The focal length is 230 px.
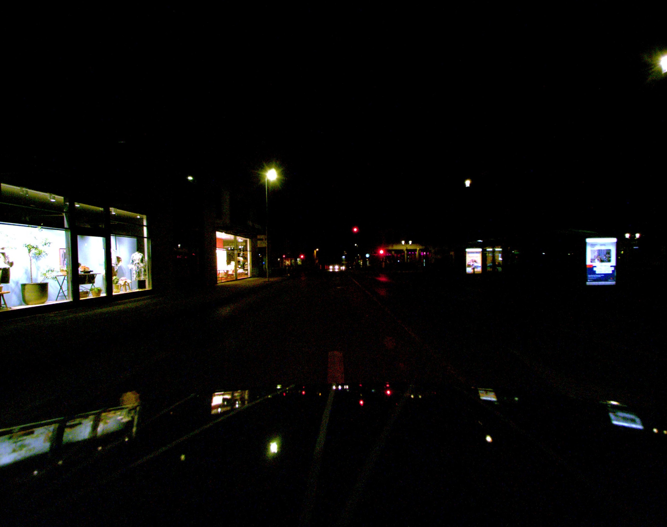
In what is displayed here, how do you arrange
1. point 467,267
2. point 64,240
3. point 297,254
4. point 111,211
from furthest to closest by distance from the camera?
point 297,254
point 467,267
point 111,211
point 64,240

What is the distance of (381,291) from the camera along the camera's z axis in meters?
12.3

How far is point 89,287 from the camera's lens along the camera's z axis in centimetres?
804

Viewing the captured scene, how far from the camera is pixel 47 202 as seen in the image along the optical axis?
765cm

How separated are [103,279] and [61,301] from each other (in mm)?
1394

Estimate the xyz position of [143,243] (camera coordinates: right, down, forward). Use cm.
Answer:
(-912, -107, 1120)

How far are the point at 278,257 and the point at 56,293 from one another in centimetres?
4593

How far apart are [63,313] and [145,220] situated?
4546mm

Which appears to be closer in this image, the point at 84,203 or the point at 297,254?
the point at 84,203

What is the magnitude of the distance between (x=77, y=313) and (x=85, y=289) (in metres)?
1.62

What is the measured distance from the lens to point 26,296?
6.52m

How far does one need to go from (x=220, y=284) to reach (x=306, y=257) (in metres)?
36.9

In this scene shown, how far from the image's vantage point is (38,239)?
281 inches

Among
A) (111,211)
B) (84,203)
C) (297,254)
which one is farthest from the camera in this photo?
(297,254)

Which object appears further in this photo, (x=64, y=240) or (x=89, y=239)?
(x=89, y=239)

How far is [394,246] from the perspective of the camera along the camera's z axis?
38.5m

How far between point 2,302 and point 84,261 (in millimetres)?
2310

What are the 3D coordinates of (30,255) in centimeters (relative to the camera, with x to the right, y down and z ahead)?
(-899, -31, 692)

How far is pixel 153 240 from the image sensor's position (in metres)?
10.5

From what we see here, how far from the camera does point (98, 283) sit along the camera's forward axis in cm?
891

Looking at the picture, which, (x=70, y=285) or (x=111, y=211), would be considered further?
(x=111, y=211)

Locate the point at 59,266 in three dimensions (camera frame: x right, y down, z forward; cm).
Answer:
(-902, 3, 767)

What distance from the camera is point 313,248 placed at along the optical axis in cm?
6420
